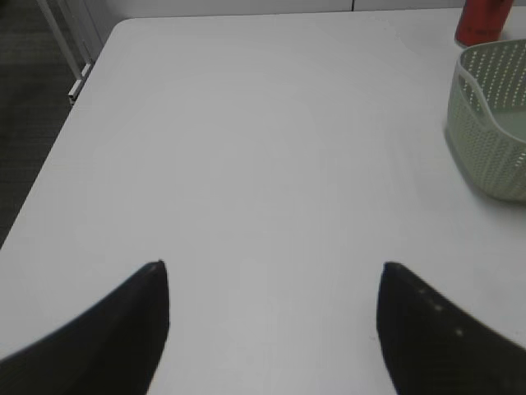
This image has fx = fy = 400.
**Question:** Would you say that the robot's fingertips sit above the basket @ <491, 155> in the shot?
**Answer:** no

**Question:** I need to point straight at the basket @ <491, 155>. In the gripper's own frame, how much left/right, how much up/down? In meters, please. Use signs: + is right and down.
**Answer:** (0.205, 0.037)

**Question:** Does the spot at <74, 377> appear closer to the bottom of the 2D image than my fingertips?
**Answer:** yes

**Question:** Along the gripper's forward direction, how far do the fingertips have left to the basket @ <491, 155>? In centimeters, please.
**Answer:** 25.7

